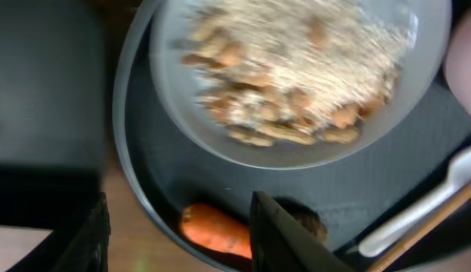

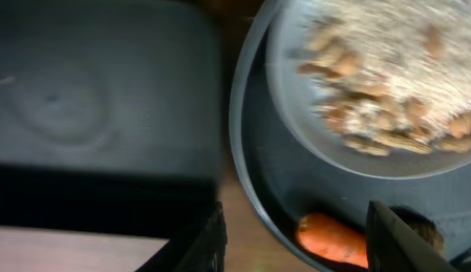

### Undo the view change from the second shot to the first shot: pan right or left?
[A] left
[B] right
A

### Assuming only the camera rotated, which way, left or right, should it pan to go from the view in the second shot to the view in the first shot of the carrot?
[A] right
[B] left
A

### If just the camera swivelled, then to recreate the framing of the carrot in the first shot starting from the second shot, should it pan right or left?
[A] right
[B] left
A

